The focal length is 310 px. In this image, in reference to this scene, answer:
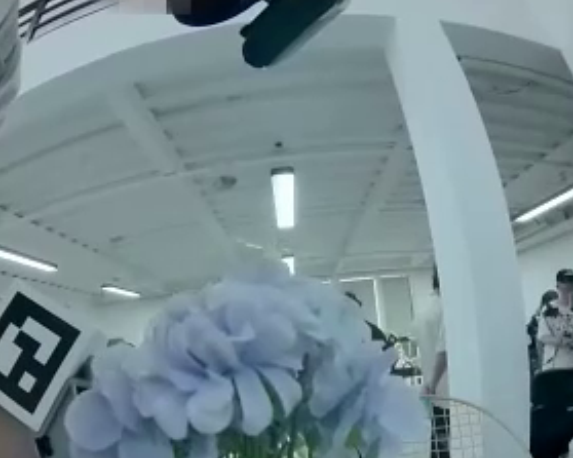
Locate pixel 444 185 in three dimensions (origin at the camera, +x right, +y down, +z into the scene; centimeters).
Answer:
(58.3, -18.6, 115.0)

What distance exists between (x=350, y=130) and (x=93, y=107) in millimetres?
1898

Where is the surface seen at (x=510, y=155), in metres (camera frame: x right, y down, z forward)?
(2.196, -0.877, 2.901)

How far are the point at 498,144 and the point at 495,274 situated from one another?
2404 mm

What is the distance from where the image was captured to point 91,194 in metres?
2.813

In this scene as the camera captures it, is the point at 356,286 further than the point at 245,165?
Yes

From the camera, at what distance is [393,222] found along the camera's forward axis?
4.565 metres

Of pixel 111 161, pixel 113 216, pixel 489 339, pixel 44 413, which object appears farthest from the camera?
pixel 113 216

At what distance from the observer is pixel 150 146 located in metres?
2.356

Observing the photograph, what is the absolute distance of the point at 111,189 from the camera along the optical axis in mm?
2817

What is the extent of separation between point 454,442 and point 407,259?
480.5cm

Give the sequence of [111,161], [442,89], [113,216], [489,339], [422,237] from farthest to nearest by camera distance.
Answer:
1. [422,237]
2. [113,216]
3. [111,161]
4. [442,89]
5. [489,339]

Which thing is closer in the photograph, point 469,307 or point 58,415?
point 58,415

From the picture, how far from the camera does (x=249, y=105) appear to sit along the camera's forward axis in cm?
229.7

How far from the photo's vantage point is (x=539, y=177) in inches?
124.28

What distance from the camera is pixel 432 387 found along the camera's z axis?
1.749 metres

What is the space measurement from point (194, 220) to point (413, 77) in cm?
298.3

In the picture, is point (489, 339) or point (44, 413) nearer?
point (44, 413)

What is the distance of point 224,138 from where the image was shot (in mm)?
2582

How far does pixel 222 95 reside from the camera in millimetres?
2164

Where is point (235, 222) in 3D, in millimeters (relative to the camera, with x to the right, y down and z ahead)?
(-648, -91, 4037)

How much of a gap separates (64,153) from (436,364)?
10.311 ft

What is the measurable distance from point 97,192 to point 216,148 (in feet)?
4.041
